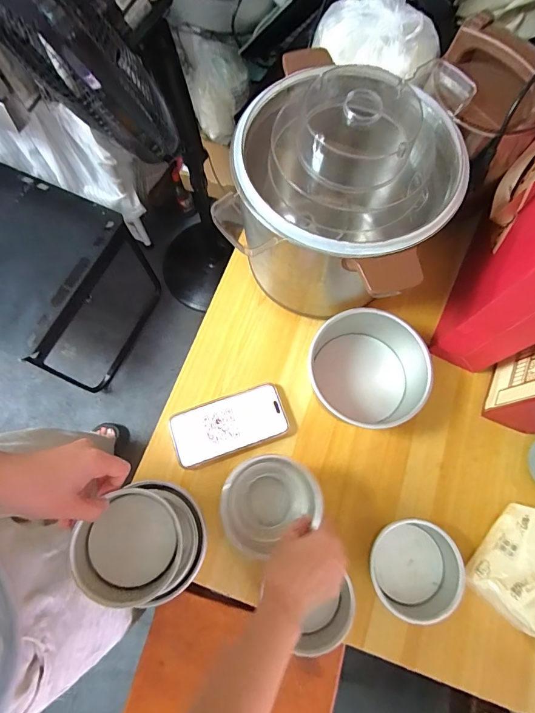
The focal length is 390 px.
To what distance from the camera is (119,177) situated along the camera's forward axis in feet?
3.817

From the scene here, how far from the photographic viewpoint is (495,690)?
0.474 meters

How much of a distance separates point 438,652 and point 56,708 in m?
1.292

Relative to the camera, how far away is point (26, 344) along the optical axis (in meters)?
0.934

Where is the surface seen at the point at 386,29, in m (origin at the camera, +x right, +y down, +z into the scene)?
(0.158, -0.437, 0.520)

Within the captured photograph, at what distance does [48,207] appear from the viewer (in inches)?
42.22

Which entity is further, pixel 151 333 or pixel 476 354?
pixel 151 333

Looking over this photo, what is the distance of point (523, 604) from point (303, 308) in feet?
1.484

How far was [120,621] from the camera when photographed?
1.935 feet

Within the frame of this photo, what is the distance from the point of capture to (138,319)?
4.677 feet

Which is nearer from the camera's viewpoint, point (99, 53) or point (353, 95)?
point (353, 95)

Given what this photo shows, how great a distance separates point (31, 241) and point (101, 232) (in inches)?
7.58

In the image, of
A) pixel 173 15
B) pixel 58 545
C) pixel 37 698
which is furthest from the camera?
pixel 173 15

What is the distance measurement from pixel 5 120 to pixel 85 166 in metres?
0.236

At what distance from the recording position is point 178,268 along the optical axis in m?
1.445

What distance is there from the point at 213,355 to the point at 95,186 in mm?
908

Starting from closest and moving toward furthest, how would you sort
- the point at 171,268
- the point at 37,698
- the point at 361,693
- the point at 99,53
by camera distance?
the point at 37,698
the point at 99,53
the point at 361,693
the point at 171,268

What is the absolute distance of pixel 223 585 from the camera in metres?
0.500

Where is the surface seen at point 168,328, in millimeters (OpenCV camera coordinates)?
(-349, -97, 1370)

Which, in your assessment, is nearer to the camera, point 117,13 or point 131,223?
point 117,13

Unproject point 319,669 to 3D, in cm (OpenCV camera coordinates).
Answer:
(8.3, 49.6, 61.7)

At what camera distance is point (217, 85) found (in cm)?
106.9

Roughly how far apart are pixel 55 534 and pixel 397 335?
0.514m
